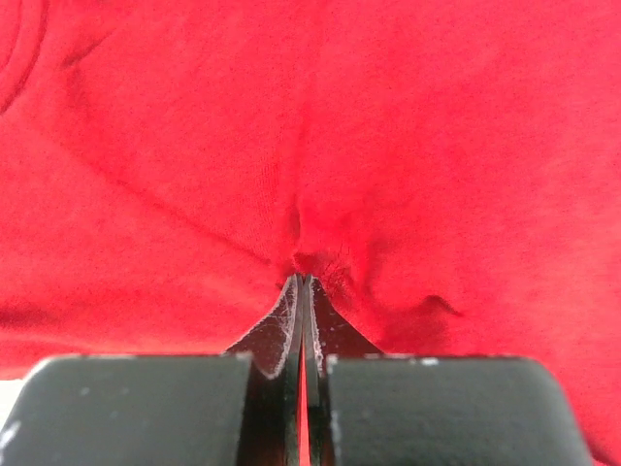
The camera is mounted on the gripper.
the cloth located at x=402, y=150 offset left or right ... right 0.037 metres
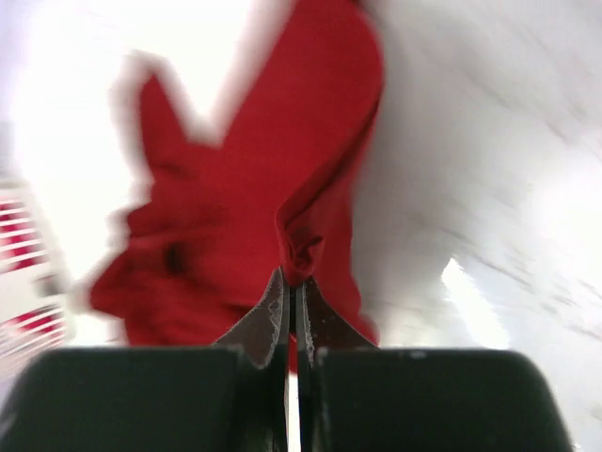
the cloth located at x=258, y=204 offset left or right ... left 0.031 metres
